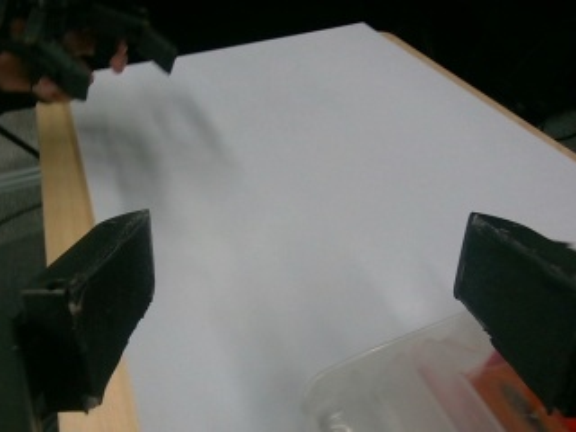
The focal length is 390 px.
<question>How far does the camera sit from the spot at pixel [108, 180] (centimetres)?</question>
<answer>Estimated at 39.8cm.</answer>
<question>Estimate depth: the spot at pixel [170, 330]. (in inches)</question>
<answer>Around 11.5in.</answer>
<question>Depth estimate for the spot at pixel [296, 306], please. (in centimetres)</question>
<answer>Roughly 31.0cm.</answer>
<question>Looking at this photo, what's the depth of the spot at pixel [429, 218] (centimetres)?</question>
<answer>About 38.1cm.</answer>
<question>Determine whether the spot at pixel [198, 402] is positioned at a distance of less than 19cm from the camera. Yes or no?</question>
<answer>No.</answer>
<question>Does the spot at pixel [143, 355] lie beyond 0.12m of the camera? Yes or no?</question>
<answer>Yes.</answer>
